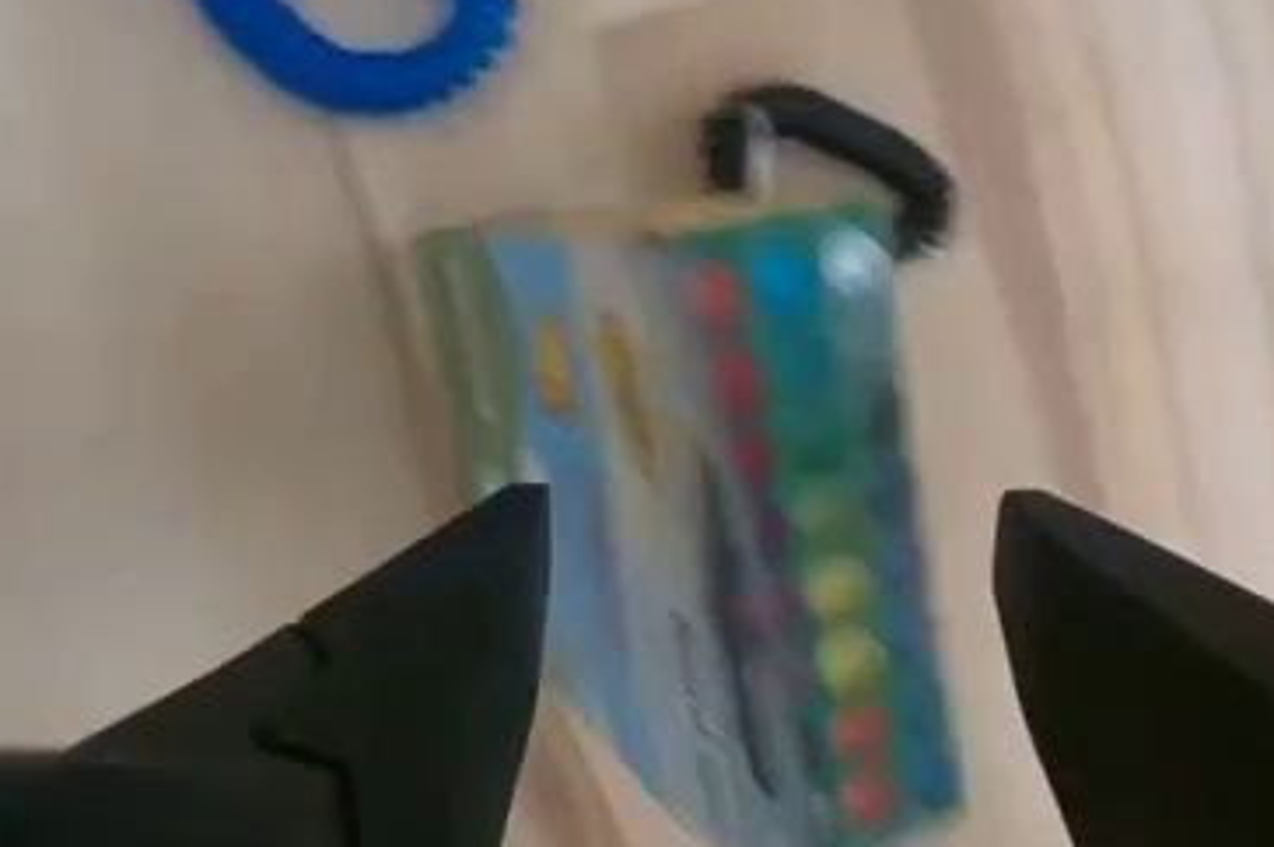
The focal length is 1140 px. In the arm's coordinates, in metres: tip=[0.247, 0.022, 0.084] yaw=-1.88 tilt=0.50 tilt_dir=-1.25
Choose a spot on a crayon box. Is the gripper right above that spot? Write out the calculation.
Crayon box: pixel (715, 523)
Spot straight below the gripper: (794, 534)
Offset right in the picture ≈ -0.009 m
Offset up in the picture ≈ 0.001 m
Picture right, in the arm's axes = (cos(yaw), sin(yaw)) = (cos(-1.88), sin(-1.88)) = (-0.304, -0.953)
Picture up, in the arm's axes = (-sin(yaw), cos(yaw)) = (0.953, -0.304)
Move = offset right * picture right + offset up * picture up = -0.009 * (-0.304, -0.953) + 0.001 * (0.953, -0.304) = (0.004, 0.008) m
Goal = tip + move = (0.247, 0.022) + (0.004, 0.008) = (0.251, 0.030) m
Distance to move = sqrt(0.004^2 + 0.008^2) = 0.009 m
Lined up (within 0.02 m)? 0.009 < 0.02, so yes
